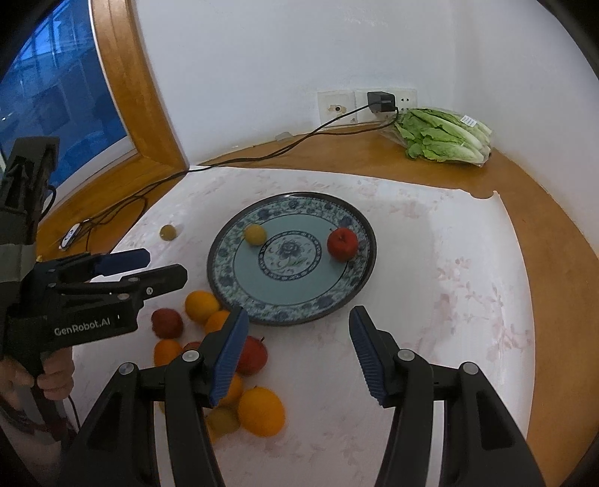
Which one is deeper in the image, the surface at (402,115) or the surface at (390,416)? Answer: surface at (402,115)
camera to the surface at (294,71) distance pls
I need it in millimeters. Just the number. Answer: 379
From the camera, how far is the surface at (118,326) (millimeters)? Just the number. Answer: 85
From the viewpoint of this shot, is the surface at (252,70) under 280 millimetres away? Answer yes or no. Answer: no
What's the 3D distance the surface at (294,71) to the surface at (361,105) (millimeters)? Just the number. Answer: 176
How far off is the surface at (252,70) from the surface at (383,145) (millimeters)? Just the number. Answer: 311
